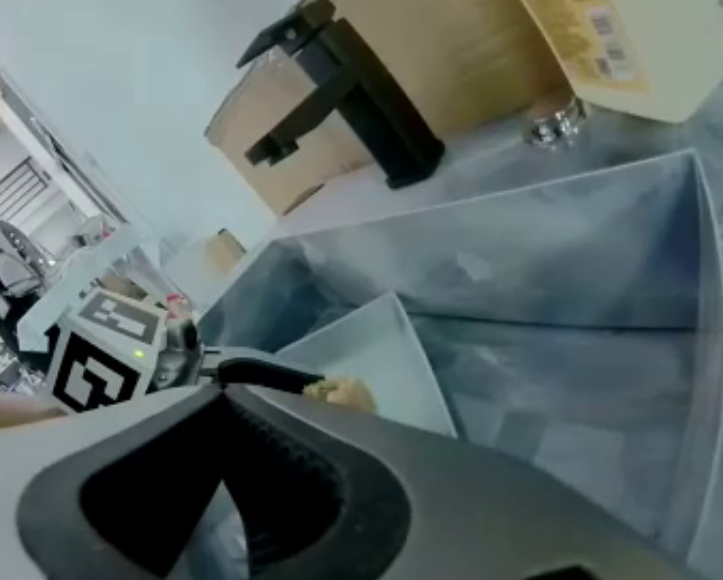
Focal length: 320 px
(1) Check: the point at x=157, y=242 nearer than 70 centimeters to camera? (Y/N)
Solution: N
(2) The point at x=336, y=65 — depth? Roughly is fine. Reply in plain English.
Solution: 22 centimeters or so.
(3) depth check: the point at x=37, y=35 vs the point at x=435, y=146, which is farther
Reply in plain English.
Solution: It's the point at x=37, y=35.
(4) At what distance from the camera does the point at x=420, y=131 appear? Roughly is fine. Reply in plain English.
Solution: Approximately 27 centimeters.
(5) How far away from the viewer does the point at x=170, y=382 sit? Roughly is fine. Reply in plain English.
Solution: Around 18 centimeters.
